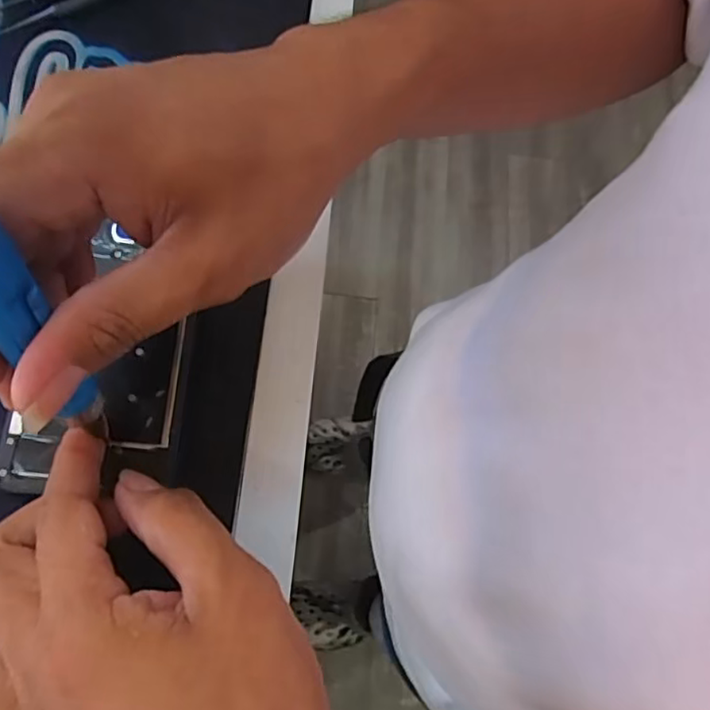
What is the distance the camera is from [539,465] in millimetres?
243

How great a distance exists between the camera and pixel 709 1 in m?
0.274

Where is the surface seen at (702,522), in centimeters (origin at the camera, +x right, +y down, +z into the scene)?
(8.8, 4.2, 17.5)

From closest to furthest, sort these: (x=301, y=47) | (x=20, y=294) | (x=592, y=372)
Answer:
(x=20, y=294), (x=301, y=47), (x=592, y=372)

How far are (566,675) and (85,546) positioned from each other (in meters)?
0.159

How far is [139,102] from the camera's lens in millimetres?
157

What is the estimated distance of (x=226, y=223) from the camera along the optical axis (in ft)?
0.561

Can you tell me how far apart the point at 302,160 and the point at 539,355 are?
122 millimetres

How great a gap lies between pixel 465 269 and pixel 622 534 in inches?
51.43

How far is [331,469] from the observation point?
1.273 metres

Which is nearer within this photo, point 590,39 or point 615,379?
point 615,379

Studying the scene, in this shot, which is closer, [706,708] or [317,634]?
[706,708]

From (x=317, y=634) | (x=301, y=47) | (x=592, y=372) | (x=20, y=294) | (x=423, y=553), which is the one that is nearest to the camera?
(x=20, y=294)

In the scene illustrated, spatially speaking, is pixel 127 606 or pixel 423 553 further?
pixel 423 553

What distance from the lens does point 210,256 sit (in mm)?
172

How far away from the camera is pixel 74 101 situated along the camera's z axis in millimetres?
151

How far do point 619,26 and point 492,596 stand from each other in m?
0.247

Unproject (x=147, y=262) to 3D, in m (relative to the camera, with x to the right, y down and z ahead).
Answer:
(-0.058, -0.026, 0.170)

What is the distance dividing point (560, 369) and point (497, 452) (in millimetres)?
49

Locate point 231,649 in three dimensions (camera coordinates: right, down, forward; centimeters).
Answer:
(-3.6, 8.5, 18.7)

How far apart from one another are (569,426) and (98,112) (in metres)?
0.180

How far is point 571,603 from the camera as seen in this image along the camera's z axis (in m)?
0.216

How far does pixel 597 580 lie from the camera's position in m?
0.206
